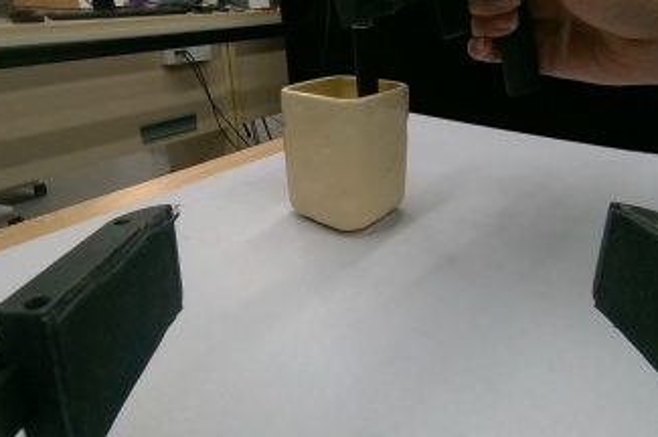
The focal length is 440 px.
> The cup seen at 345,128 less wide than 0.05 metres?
Nope
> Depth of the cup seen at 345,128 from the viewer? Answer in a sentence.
The camera's distance to the cup seen at 345,128 comes out to 0.316 metres.
